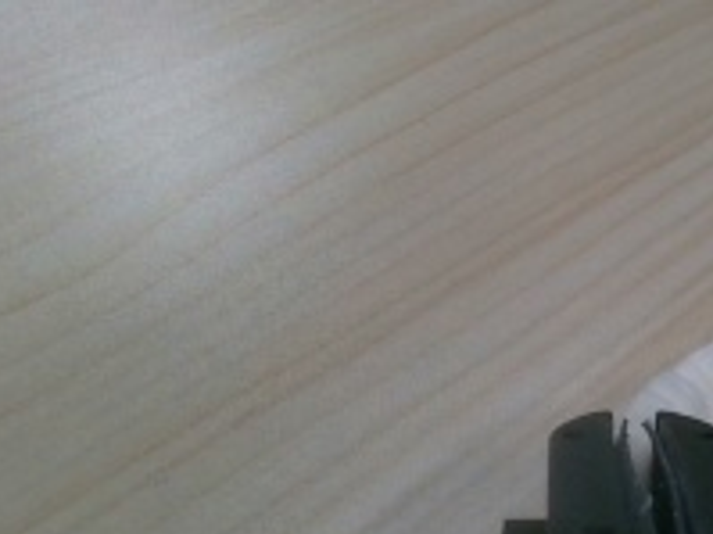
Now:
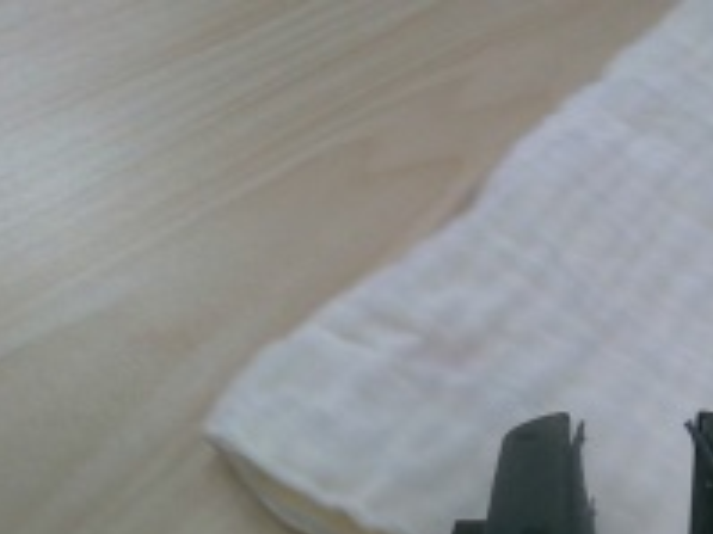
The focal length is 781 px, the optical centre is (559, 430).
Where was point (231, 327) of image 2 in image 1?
out of view
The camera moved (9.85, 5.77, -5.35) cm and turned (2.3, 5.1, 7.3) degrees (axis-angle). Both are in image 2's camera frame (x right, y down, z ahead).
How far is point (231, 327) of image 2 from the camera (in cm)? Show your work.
Match in image 1: out of view, so can't triangulate
Depth ≈ 16.2 cm
